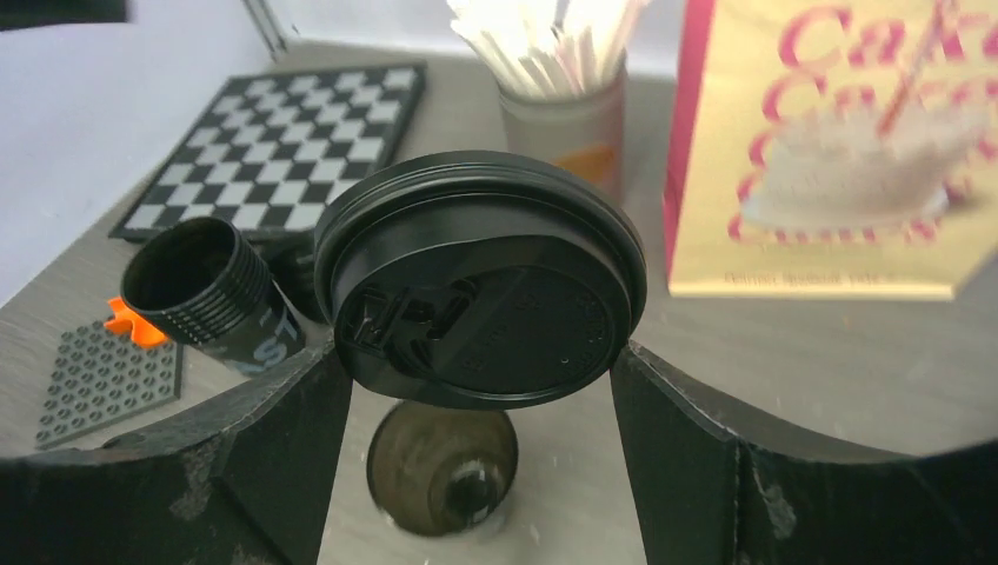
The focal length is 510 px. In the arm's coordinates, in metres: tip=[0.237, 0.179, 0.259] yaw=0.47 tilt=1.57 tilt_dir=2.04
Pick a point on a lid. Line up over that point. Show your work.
Lid: pixel (479, 258)
Going straight down, the gripper lands at: (482, 350)
Offset right in the picture ≈ 0.008 m
Offset up in the picture ≈ -0.008 m (measured in the arm's xy plane; from this camera angle, the point appears above the landing spot)
Picture right, in the arm's axes = (cos(yaw), sin(yaw)) = (cos(0.47), sin(0.47)) = (0.892, 0.453)
Picture up, in the arm's axes = (-sin(yaw), cos(yaw)) = (-0.453, 0.892)
Move = offset right * picture right + offset up * picture up = 0.008 * (0.892, 0.453) + (-0.008) * (-0.453, 0.892) = (0.011, -0.004) m
Goal = tip + move = (0.237, 0.179) + (0.011, -0.004) = (0.248, 0.175) m
Length of the move = sqrt(0.011^2 + (-0.004)^2) = 0.012 m
Lined up to begin with (within 0.02 m)? 0.012 < 0.02, so yes
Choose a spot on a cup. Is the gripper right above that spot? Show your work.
Cup: pixel (210, 318)
Going straight down, the gripper lands at: (482, 350)
Offset right in the picture ≈ -0.219 m
Offset up in the picture ≈ 0.132 m
Picture right, in the arm's axes = (cos(yaw), sin(yaw)) = (cos(0.47), sin(0.47)) = (0.892, 0.453)
Picture up, in the arm's axes = (-sin(yaw), cos(yaw)) = (-0.453, 0.892)
Move = offset right * picture right + offset up * picture up = -0.219 * (0.892, 0.453) + 0.132 * (-0.453, 0.892) = (-0.255, 0.019) m
Goal = tip + move = (0.237, 0.179) + (-0.255, 0.019) = (-0.018, 0.198) m
Length of the move = sqrt((-0.255)^2 + 0.019^2) = 0.256 m
Lined up (within 0.02 m)? 0.256 >= 0.02, so no
